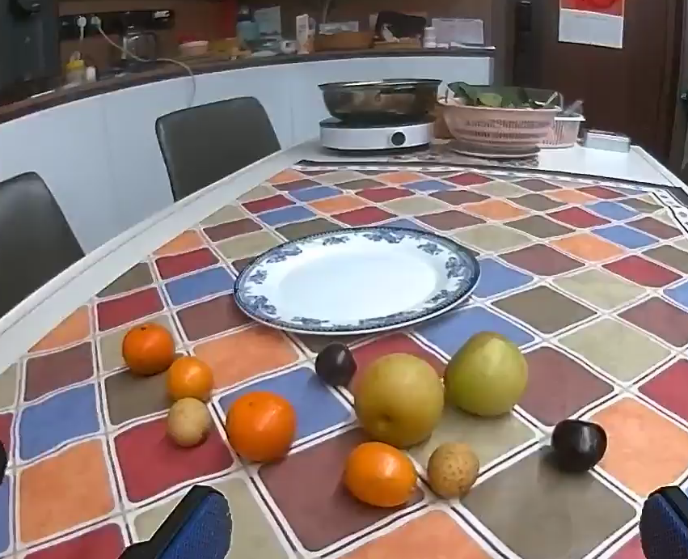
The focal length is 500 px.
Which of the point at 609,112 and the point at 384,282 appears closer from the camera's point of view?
the point at 384,282

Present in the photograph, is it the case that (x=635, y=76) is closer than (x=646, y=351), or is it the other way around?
(x=646, y=351)

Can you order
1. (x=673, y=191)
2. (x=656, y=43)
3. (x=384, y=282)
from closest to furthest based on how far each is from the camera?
(x=384, y=282) < (x=673, y=191) < (x=656, y=43)

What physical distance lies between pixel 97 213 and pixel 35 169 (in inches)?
9.41

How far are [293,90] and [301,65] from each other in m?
0.127

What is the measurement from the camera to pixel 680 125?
6.329 ft

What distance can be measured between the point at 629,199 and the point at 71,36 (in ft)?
5.684

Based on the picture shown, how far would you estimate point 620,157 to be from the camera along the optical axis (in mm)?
998

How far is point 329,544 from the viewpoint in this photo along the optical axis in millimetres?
206

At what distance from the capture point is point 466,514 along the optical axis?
213 mm

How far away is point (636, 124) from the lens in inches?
84.28

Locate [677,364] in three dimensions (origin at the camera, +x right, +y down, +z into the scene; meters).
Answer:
(0.238, 0.057, 0.297)

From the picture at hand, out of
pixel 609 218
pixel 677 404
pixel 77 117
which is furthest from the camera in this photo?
pixel 77 117

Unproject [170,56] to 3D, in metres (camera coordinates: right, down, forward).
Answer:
(-0.738, -0.919, 1.826)

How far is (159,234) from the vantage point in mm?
660

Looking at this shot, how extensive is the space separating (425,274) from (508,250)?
11.0cm

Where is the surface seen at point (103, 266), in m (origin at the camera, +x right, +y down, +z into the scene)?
(-0.302, -0.024, 0.574)

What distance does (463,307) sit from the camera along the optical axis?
39.7 cm

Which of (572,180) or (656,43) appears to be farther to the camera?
(656,43)

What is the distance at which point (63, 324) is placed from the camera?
44.2 centimetres

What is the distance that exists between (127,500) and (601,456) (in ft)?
0.843

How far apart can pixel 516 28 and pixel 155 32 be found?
1664 millimetres

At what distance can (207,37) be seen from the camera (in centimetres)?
214.0
